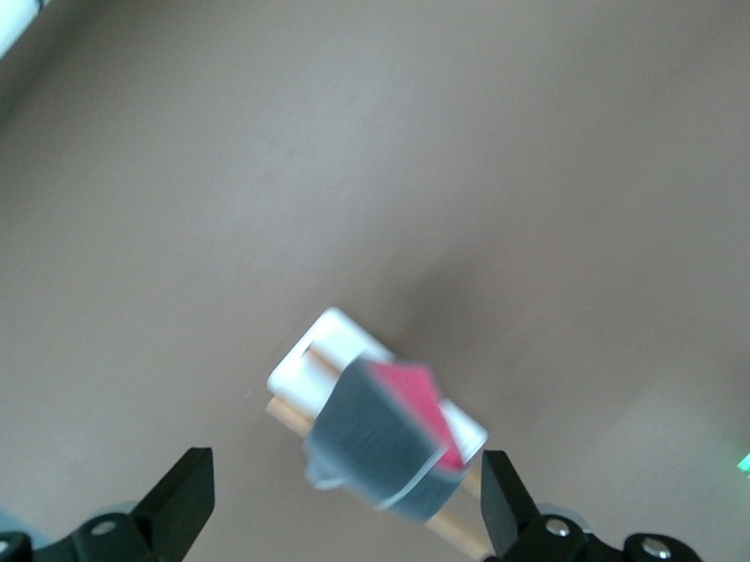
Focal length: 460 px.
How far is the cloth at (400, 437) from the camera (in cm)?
28.5
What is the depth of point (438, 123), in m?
0.473
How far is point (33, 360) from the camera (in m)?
0.467
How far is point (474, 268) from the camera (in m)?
0.500
